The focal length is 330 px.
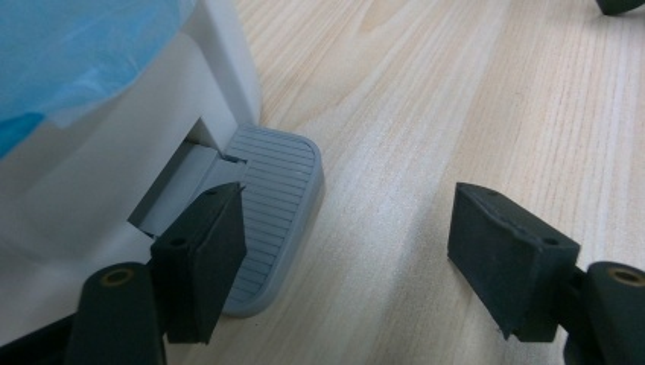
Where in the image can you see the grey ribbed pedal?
(277, 178)

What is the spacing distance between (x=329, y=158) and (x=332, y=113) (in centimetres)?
2.6

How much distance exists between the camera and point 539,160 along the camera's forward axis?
0.395 ft

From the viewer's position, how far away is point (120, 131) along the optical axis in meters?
0.080

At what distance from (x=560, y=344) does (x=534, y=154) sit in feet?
0.229

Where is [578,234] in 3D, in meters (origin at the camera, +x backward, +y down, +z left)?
(-0.104, 0.017, -0.081)

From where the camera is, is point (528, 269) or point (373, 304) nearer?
point (528, 269)

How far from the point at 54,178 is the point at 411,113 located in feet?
0.405

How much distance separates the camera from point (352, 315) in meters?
0.101

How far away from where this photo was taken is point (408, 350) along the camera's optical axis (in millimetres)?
94

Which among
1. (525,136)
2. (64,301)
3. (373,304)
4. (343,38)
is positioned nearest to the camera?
(64,301)

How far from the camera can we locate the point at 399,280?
0.345ft

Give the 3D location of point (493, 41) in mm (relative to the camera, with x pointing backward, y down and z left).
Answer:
(-160, -69, -83)

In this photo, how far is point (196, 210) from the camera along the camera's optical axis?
77 millimetres

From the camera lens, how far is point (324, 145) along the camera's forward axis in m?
0.140

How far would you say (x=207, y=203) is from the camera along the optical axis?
3.19 inches

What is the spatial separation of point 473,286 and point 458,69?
0.358ft

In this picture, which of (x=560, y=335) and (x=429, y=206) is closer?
(x=560, y=335)
